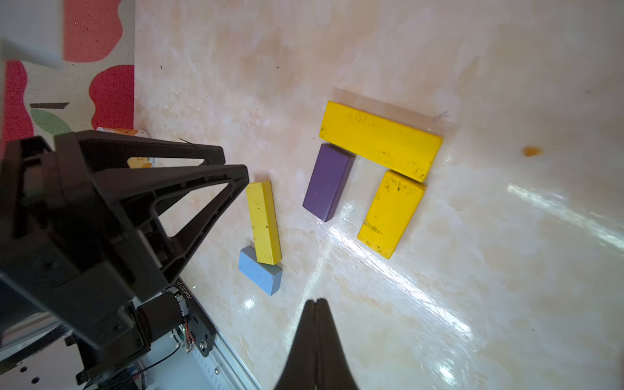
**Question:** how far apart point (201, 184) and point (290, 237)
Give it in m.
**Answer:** 0.139 m or so.

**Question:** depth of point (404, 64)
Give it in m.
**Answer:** That's 0.162 m.

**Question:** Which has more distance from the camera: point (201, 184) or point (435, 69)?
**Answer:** That's point (435, 69).

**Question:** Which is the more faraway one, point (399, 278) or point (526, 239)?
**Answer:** I think point (399, 278).

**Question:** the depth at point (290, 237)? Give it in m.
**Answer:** 0.246 m, roughly.

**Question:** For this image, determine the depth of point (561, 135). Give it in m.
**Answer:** Maybe 0.124 m.

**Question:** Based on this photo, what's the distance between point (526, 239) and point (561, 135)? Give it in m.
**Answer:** Straight line: 0.060 m.

